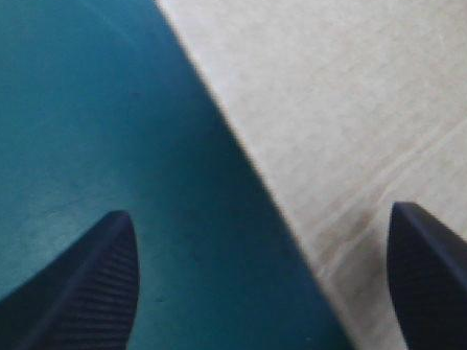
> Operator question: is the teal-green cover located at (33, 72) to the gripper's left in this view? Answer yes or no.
yes
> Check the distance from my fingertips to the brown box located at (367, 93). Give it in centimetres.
5 centimetres
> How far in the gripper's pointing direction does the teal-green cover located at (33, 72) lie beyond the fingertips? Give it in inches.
4 inches
